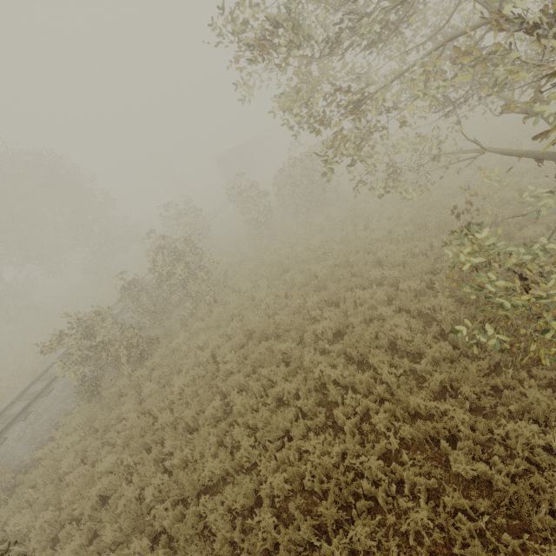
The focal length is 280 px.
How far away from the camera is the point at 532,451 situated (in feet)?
15.5

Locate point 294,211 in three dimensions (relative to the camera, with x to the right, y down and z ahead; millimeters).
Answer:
(1118, -4624, 19344)

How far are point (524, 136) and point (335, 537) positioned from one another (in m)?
20.4

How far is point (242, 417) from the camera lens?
766 centimetres

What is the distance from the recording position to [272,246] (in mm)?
15938

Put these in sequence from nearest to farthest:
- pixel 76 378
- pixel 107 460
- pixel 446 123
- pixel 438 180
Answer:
pixel 107 460
pixel 76 378
pixel 438 180
pixel 446 123

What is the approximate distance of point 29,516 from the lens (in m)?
7.23

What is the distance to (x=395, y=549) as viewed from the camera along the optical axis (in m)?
4.16

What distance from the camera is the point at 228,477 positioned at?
636cm

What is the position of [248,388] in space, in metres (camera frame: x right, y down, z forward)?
(-0.91, 3.35, 8.41)

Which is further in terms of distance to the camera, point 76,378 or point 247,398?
point 76,378

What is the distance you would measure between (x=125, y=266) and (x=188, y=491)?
1023 inches

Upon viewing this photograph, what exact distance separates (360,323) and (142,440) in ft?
23.9

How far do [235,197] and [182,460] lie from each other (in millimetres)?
14565

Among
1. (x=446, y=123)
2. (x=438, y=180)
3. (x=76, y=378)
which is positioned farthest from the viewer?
(x=446, y=123)

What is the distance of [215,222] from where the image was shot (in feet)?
88.9

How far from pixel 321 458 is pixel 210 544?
8.09 ft

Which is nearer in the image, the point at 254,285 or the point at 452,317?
the point at 452,317

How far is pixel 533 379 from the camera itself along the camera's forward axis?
529 centimetres

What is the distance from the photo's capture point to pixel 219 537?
206 inches

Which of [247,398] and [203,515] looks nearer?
[203,515]

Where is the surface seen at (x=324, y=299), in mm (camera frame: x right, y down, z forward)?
(1703, 780, 10188)

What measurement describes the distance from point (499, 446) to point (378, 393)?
224 cm
